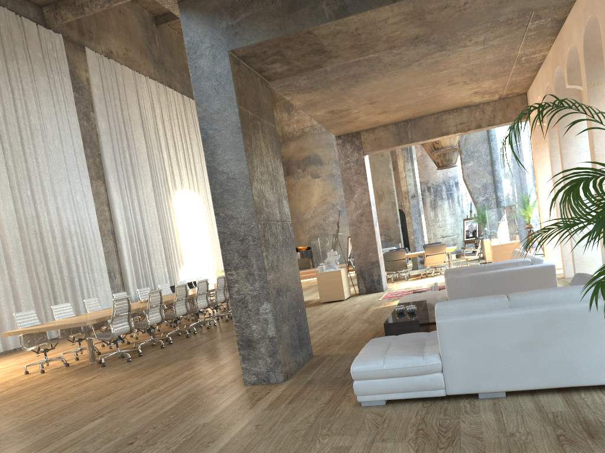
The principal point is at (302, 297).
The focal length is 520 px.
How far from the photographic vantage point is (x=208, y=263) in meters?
22.3

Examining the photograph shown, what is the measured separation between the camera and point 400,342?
4414mm

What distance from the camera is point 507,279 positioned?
6.70 metres

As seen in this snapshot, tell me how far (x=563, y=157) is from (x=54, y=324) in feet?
28.4

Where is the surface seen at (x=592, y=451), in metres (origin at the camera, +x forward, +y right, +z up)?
(2.70, 1.51, -0.81)

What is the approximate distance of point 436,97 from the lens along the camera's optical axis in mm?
10229

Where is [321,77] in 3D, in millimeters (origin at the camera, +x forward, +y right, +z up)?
(7955, 285, 3361)

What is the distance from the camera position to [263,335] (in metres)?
5.23

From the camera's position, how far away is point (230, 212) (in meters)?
5.16

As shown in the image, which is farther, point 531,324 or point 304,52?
point 304,52

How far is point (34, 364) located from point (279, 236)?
542 cm

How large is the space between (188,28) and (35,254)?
10142 millimetres

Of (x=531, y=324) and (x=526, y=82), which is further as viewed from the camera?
(x=526, y=82)

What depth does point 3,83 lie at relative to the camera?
13.0m

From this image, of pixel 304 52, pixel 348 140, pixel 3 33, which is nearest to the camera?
pixel 304 52

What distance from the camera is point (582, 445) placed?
279cm

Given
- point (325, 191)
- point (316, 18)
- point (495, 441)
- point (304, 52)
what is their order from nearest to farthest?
point (495, 441)
point (316, 18)
point (304, 52)
point (325, 191)

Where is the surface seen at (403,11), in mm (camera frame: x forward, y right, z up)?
(4691, 910, 2580)

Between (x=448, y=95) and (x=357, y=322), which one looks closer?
(x=357, y=322)

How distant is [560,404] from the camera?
3.43 m

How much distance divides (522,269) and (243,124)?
3972 millimetres

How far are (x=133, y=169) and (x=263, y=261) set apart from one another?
14437mm

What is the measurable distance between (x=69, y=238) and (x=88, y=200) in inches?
60.5
